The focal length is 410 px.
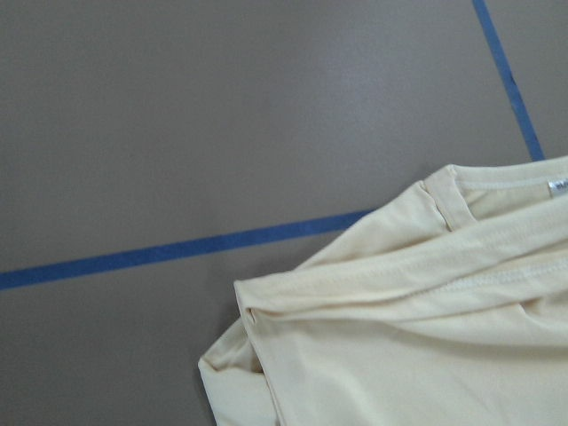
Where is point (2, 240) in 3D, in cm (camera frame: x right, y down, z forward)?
(-16.0, 1.4, 23.3)

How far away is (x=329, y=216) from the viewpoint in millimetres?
259

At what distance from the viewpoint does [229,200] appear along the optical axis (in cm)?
25.5

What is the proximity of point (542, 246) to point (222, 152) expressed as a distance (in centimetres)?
21.3

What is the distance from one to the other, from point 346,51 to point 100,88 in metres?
0.166

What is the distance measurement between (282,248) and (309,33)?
6.06 inches

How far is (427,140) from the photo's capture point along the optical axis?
281 mm

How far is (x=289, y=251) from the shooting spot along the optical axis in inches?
9.90

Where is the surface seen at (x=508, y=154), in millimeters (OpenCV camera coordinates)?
(155, -42, 285)

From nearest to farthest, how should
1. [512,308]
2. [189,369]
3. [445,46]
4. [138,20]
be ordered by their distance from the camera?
[189,369] → [512,308] → [138,20] → [445,46]

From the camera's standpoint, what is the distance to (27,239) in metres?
0.235

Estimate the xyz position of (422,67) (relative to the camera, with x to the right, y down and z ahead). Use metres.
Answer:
(0.098, -0.105, 0.294)

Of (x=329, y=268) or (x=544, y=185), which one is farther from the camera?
(x=544, y=185)

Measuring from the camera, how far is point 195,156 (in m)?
0.259

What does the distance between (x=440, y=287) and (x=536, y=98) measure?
0.542 feet

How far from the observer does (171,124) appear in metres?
0.262

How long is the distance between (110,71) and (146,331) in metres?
0.165

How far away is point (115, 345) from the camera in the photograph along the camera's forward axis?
228 millimetres

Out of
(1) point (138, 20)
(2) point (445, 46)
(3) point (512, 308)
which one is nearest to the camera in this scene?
(3) point (512, 308)

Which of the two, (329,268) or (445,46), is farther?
(445,46)

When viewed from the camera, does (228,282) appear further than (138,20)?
No

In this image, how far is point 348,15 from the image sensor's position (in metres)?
0.297
